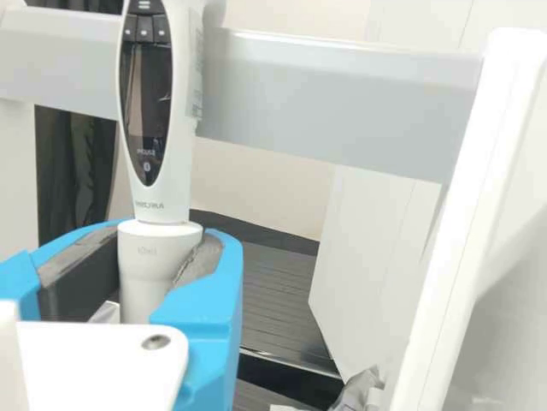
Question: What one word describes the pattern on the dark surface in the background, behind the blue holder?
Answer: Lined

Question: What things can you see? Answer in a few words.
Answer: Electronic pipette, blue holder, grey crossbar, white post

Question: Based on this photo, what's the distance between the grey crossbar near [342, 103] and the pipette near [162, 116]?
Answer: 76 millimeters

Question: Need depth of the grey crossbar near [342, 103] from the camera.
Answer: 152 millimeters

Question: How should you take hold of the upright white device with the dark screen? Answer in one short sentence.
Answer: Grip it gently around its white body, without pressing on the screen or buttons.

Question: Work out how far the pipette near [162, 116] is from the camera's viewpoint.
Answer: 108 millimeters

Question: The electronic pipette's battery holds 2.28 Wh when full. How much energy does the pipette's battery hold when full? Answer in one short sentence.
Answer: The pipette's battery holds 2.28 Wh when full.

